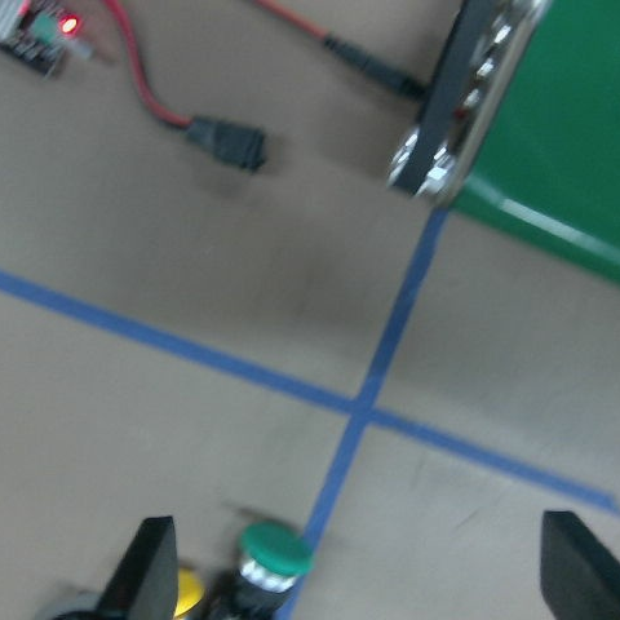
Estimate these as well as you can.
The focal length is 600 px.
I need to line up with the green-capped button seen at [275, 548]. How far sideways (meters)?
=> Probably 0.029 meters left.
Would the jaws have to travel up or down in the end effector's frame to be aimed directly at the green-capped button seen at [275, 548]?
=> You'd move down.
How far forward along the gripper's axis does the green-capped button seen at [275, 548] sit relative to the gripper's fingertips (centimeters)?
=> 12.4 centimeters forward.
